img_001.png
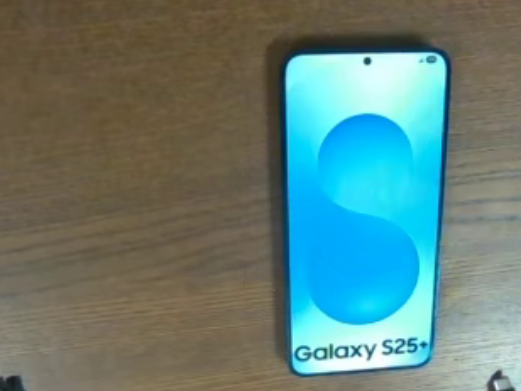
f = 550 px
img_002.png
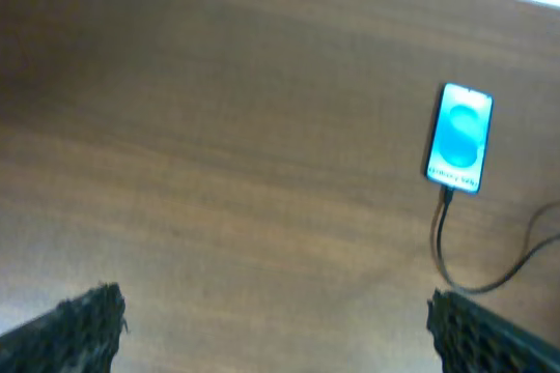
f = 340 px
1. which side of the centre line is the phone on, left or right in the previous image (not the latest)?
right
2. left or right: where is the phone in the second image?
right
